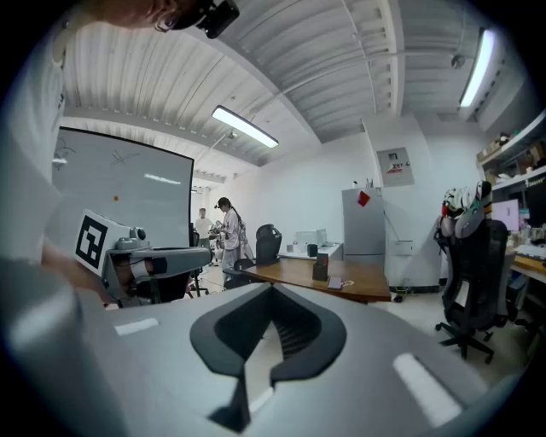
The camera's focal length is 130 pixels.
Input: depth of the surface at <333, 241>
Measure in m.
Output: 2.20 m
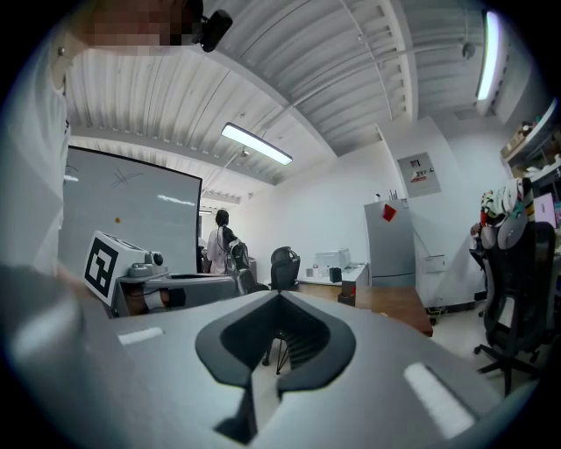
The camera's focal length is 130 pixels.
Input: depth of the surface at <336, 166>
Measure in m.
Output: 2.37 m
